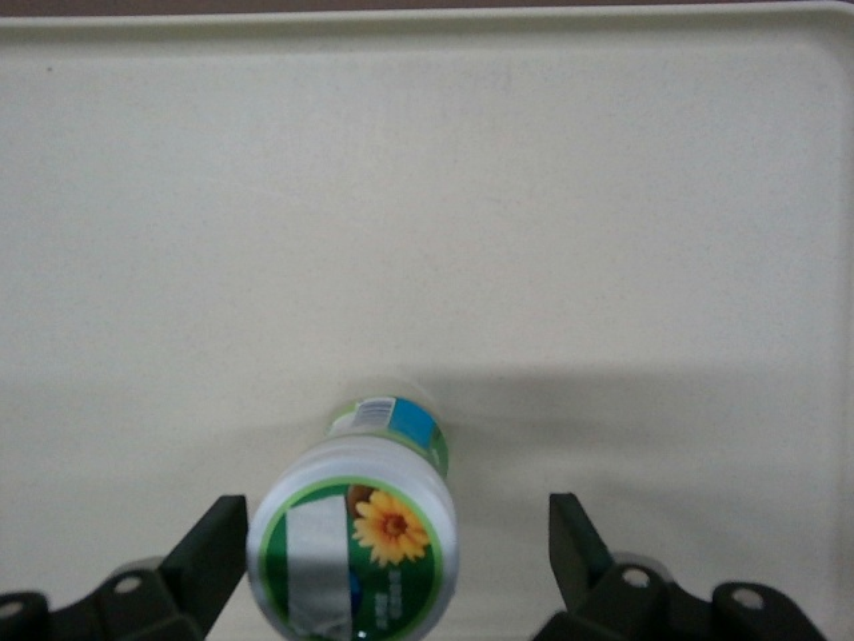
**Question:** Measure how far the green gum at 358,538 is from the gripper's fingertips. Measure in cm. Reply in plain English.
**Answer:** The gap between the jaw tips and the green gum at 358,538 is about 2.7 cm.

